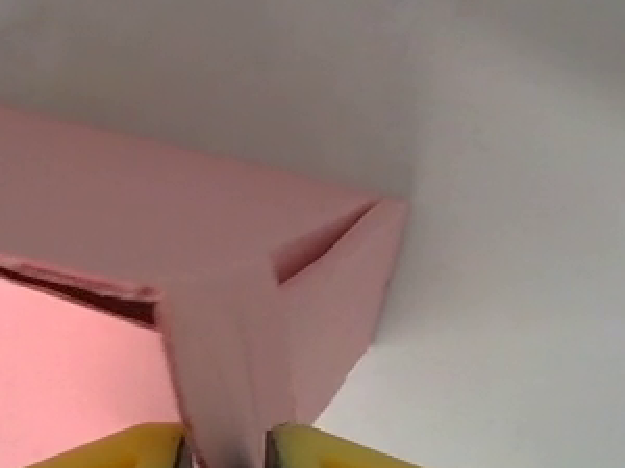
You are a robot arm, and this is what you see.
<question>how far is the surface at [128, 50] from the surface at [3, 338] in real life
I need it in m.</question>
<answer>approx. 0.134 m</answer>
<question>Which is further off, the surface at [128, 50] or the surface at [3, 338]?</question>
<answer>the surface at [128, 50]</answer>
<question>I'm checking: the surface at [594, 414] further than 0.5 m from the camera? (Y/N)</question>
<answer>N</answer>
<question>What distance separates the surface at [507, 134] from the camera? I need it in m.</question>
<answer>approx. 0.202 m</answer>
<question>How far back from the lens is the surface at [467, 150]? I need it in m.</question>
<answer>approx. 0.205 m</answer>
<question>Can you estimate how far the surface at [467, 150] is from the surface at [594, 414]? I need it in m.</question>
<answer>approx. 0.068 m</answer>
<question>Report the depth value at the surface at [107, 13]. I need it in m.</question>
<answer>approx. 0.227 m</answer>
